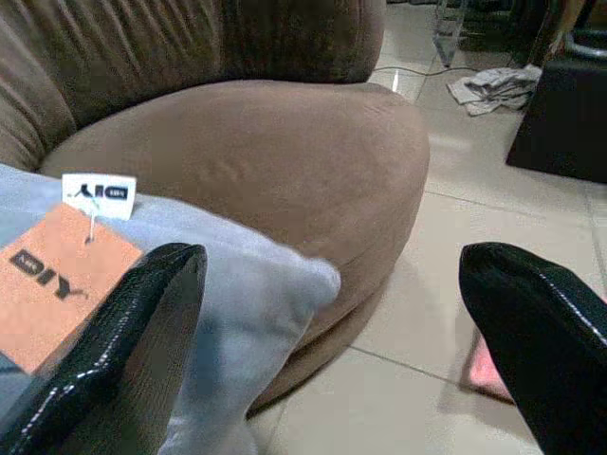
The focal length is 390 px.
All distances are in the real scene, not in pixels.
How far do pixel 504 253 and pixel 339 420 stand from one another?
0.633 metres

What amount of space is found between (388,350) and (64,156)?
632 mm

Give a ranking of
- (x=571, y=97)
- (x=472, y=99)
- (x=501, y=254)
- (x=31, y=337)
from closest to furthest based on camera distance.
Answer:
(x=501, y=254)
(x=31, y=337)
(x=571, y=97)
(x=472, y=99)

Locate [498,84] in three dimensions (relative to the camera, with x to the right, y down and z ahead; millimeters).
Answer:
(723, -505, 1392)

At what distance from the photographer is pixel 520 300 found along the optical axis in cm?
7.8

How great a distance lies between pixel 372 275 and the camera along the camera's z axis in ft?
1.791

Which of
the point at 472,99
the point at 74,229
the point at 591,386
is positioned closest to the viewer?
the point at 591,386

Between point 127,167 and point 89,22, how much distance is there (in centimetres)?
29.5

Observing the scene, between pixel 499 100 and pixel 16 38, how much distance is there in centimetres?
145.0

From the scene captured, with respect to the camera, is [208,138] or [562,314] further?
[208,138]

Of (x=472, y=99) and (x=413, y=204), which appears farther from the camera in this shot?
(x=472, y=99)

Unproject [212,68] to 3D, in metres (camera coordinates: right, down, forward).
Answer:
(-0.173, -0.310, 0.770)

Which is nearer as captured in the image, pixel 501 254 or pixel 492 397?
pixel 501 254

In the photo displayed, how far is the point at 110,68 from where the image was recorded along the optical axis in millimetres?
653

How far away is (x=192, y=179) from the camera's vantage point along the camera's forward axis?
466 mm

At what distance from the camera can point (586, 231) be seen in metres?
0.941

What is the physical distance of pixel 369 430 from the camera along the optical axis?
620mm

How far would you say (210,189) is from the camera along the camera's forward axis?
452 millimetres

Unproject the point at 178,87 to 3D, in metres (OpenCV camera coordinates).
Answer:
(-0.235, -0.264, 0.748)

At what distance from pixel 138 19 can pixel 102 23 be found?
0.197 feet

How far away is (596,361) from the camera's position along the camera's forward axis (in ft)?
0.201

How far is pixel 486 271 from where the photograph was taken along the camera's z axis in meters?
0.092

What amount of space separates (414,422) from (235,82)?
69.3 cm
